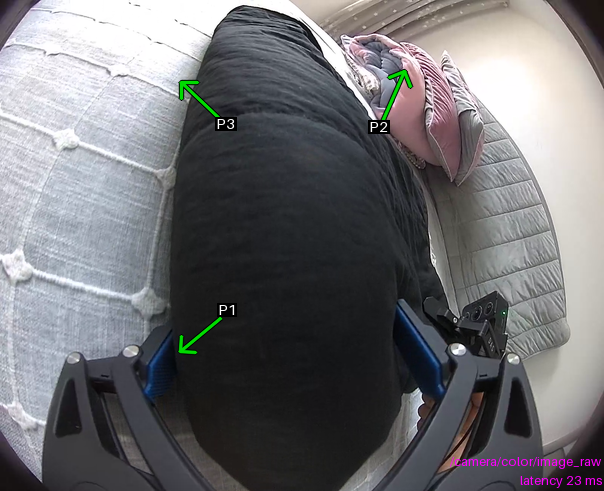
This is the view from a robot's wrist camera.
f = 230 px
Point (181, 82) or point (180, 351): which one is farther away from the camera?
point (181, 82)
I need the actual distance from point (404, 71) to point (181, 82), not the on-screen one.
33.3 in
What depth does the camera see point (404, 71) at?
23.9 in
